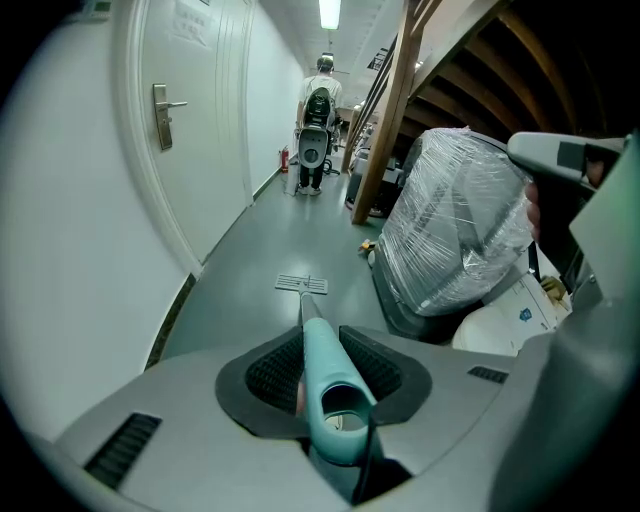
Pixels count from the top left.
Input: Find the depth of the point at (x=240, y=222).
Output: 5.3 ft.
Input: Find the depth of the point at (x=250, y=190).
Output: 5.7 ft.
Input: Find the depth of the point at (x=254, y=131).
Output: 4.9 ft.
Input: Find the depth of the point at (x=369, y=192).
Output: 5.1 ft.
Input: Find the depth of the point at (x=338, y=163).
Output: 13.0 ft.
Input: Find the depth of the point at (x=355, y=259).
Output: 4.8 ft.
